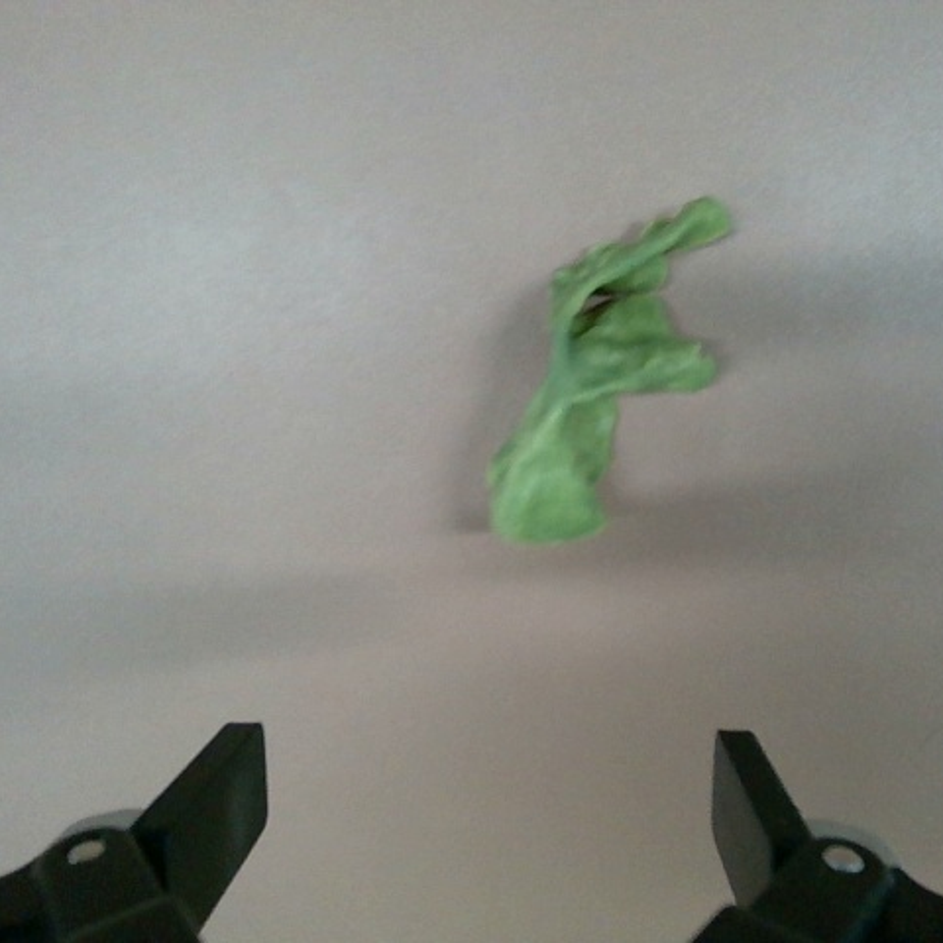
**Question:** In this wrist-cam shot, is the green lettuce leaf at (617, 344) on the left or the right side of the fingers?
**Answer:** Right!

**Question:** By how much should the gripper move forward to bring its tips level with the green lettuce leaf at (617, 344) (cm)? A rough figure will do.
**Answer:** Estimated 11 cm.

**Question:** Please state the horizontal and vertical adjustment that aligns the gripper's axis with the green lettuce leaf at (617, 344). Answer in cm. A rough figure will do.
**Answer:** You'd move 4 cm to the right and 10 cm up.

